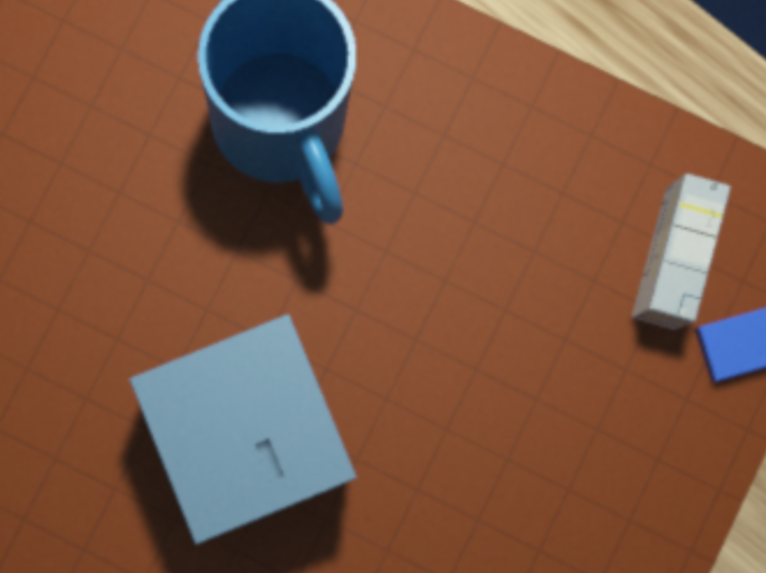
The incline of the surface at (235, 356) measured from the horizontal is 0°.
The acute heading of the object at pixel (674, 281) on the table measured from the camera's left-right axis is 74°.
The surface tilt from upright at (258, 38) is 0°.
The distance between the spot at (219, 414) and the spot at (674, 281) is 227 millimetres.
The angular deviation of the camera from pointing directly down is 12°.
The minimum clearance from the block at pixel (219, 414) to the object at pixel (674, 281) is 163 millimetres.
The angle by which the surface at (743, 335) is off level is 0°.
